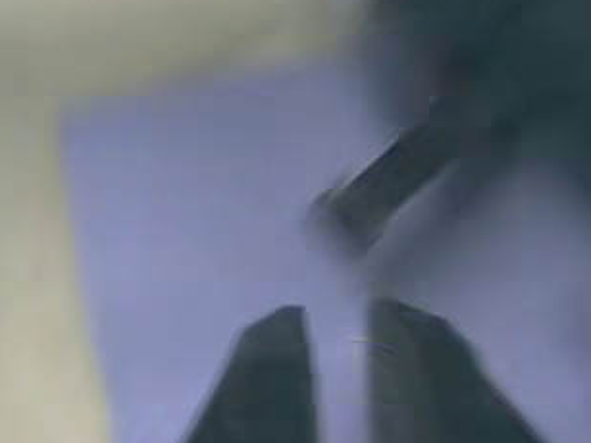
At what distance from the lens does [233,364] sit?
0.328 feet

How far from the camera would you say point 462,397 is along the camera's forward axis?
2.86 inches

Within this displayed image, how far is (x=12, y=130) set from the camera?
7.17 inches

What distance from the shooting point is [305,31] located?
182mm

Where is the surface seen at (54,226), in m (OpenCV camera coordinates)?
(-0.053, 0.001, 0.164)

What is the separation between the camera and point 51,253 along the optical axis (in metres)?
0.160

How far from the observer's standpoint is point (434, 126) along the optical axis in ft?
0.430

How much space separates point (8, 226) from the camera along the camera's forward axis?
0.546ft

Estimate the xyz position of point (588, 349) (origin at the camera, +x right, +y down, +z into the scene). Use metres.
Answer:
(0.052, 0.023, 0.134)

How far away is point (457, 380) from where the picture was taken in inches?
2.96

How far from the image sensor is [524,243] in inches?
5.37
